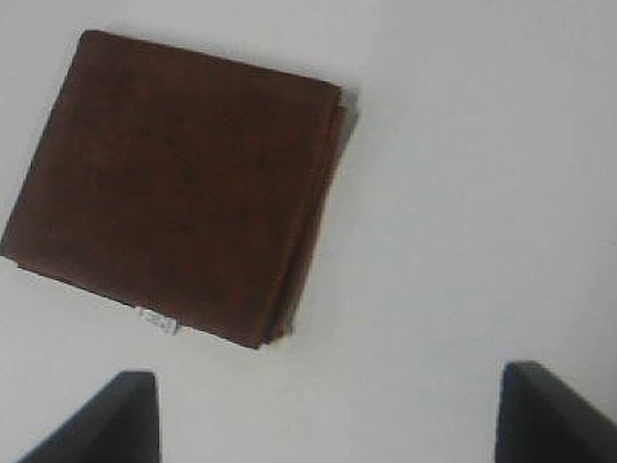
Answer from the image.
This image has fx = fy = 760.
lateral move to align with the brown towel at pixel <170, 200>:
0.08 m to the left.
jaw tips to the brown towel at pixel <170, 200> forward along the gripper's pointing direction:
0.30 m.
